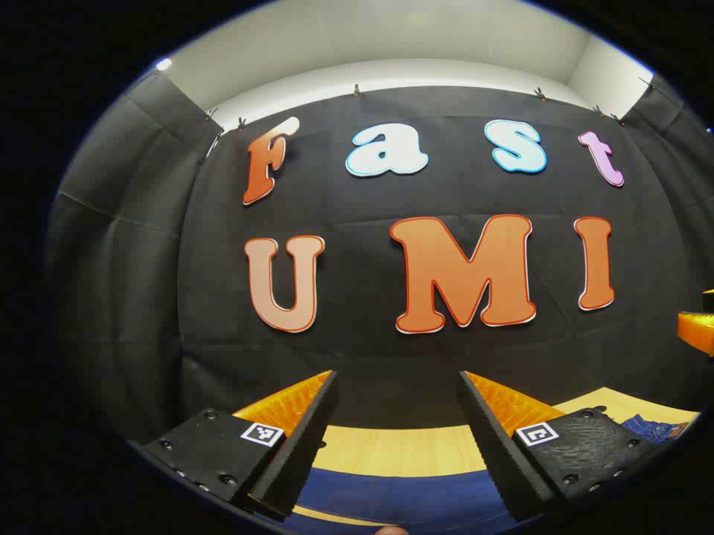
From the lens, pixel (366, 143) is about 26.5 inches away.
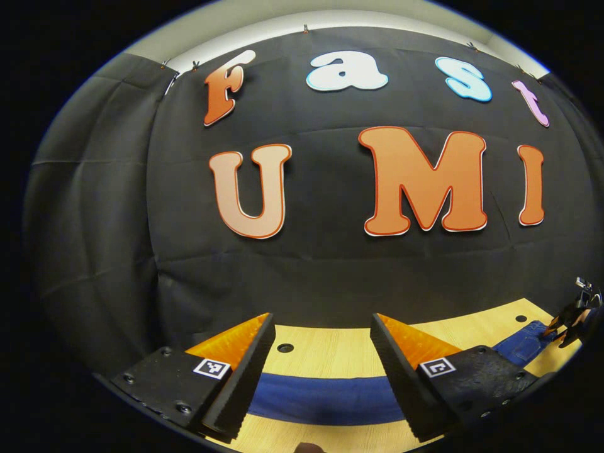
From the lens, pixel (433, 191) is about 17.4 inches away.
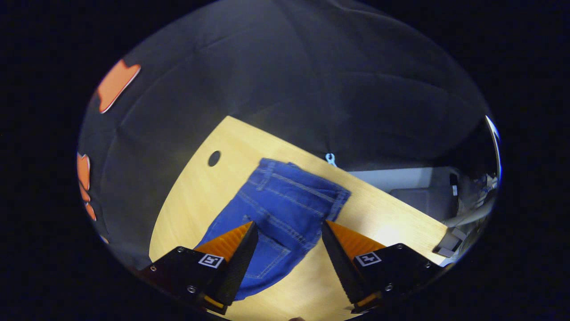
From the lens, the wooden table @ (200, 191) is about 14.6 inches away.
